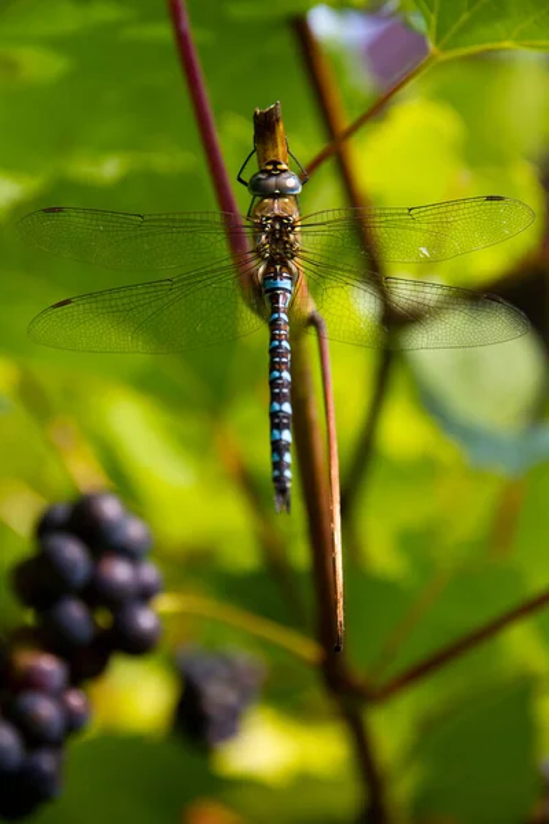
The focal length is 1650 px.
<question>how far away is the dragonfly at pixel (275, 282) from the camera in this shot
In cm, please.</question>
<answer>29.1 cm</answer>
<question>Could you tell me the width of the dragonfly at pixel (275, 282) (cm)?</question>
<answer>9.2 cm</answer>
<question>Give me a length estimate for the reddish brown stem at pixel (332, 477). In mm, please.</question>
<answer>51 mm</answer>
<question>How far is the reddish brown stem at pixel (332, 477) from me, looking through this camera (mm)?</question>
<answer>236 mm</answer>
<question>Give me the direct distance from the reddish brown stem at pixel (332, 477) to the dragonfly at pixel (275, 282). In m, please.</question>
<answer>0.064 m</answer>
